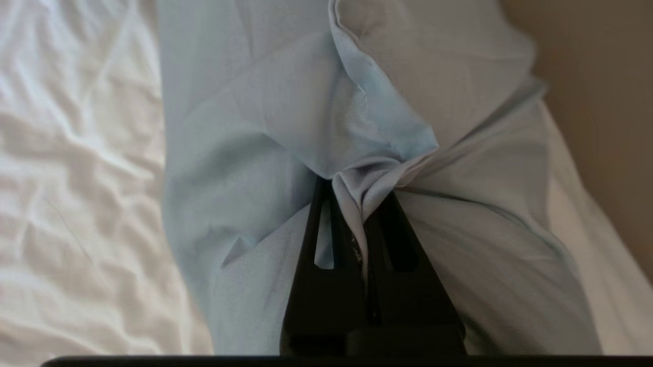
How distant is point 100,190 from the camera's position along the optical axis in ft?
1.200

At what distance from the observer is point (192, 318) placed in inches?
13.28

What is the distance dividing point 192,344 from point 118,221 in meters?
0.157

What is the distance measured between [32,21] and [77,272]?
1.072ft

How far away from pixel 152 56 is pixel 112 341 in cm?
32.8

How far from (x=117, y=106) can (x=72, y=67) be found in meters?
0.081

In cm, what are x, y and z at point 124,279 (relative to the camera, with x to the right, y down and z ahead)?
(-21.7, 10.1, 34.6)

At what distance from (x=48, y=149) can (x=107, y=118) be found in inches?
2.97

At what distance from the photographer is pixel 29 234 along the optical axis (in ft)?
1.164

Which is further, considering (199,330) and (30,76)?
(30,76)

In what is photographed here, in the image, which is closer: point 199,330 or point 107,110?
point 199,330

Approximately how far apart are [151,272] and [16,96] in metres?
0.278

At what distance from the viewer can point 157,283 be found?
1.132 feet

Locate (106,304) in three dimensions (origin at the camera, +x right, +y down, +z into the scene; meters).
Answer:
(-0.233, 0.126, 0.341)

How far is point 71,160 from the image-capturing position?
0.373 m

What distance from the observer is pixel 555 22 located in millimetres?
347

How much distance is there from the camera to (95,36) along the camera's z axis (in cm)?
40.5

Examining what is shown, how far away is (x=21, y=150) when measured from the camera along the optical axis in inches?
14.78

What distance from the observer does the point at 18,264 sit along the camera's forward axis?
34.8 centimetres

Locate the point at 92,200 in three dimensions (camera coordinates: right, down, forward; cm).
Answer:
(-26.4, 1.8, 36.4)

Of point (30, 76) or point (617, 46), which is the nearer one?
point (617, 46)
